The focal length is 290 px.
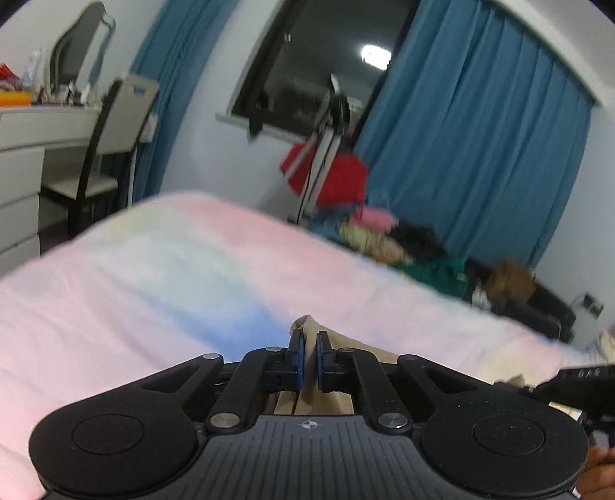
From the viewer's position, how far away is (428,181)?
4.997 feet

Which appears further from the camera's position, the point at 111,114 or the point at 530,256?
the point at 530,256

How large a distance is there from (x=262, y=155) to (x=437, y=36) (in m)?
1.26

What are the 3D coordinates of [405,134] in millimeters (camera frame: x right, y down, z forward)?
(510, -714, 1381)

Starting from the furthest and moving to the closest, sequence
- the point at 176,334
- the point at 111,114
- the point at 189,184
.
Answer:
the point at 189,184
the point at 111,114
the point at 176,334

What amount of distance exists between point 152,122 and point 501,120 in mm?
2083

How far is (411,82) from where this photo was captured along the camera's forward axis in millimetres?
1251

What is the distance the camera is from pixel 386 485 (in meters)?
0.04

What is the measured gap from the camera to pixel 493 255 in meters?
1.70

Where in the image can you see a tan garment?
(335, 342)

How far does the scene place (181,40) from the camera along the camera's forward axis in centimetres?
117.3

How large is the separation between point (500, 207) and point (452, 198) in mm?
364

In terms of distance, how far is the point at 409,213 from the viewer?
1554 mm

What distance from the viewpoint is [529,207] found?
4.974ft

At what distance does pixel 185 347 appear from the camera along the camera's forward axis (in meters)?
0.18

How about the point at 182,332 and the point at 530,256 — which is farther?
the point at 530,256

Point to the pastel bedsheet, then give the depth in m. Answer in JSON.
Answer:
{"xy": [153, 277], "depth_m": 0.217}

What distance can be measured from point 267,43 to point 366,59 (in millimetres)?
603

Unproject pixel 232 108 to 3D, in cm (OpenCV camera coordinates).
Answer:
(-46.5, -92.7, 145.7)
